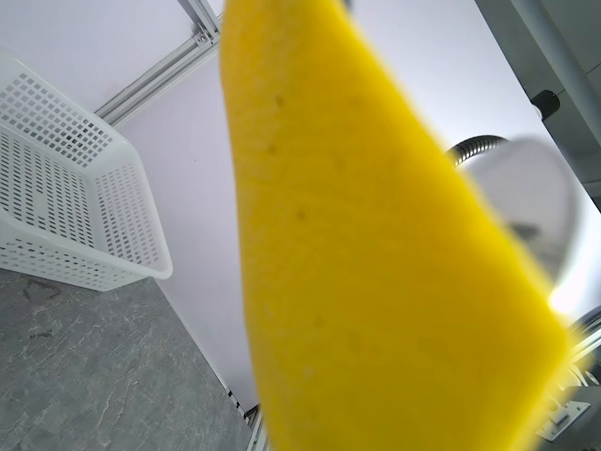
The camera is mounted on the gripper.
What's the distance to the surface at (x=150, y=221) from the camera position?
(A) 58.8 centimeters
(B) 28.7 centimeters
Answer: A
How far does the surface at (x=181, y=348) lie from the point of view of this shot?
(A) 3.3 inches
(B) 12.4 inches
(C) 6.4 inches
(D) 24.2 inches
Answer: D
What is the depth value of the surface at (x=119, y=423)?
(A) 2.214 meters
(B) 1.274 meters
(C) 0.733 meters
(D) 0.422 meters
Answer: D
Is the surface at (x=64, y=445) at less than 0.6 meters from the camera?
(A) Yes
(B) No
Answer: A
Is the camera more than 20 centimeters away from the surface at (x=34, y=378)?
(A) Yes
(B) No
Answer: A
